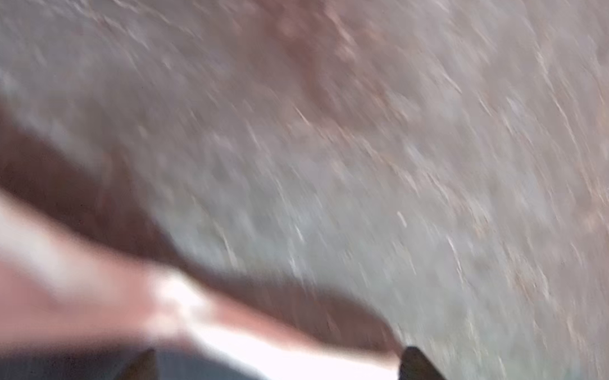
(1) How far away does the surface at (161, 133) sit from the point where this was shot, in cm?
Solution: Roughly 10.9 cm
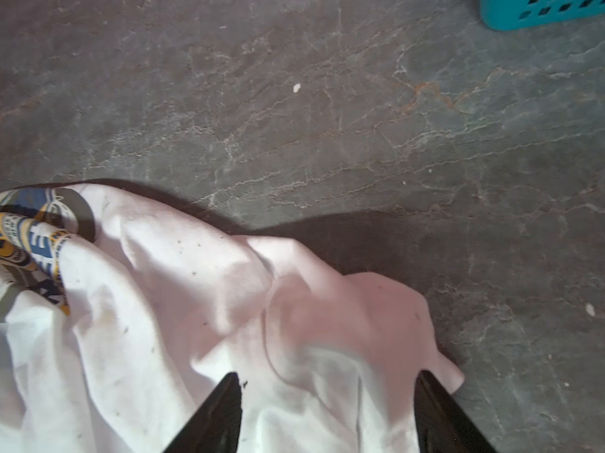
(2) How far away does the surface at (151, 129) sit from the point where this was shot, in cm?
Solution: Roughly 27.2 cm
